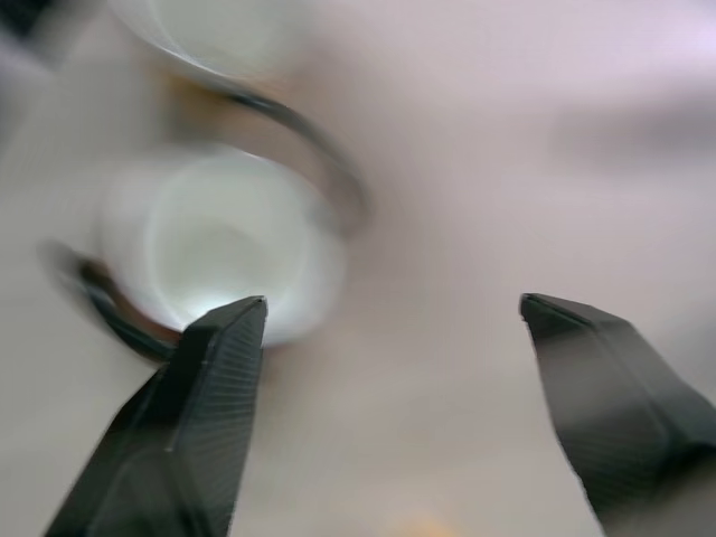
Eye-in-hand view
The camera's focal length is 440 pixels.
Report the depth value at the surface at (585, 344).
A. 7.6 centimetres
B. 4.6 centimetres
A
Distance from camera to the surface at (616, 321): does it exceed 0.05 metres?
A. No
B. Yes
B
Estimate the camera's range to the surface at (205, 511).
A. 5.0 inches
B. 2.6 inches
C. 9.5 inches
B
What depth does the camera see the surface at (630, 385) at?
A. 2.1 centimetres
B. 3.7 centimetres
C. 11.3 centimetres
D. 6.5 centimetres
D
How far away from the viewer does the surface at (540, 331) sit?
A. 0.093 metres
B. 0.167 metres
A
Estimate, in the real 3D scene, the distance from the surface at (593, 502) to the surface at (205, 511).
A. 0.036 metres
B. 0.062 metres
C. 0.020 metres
B
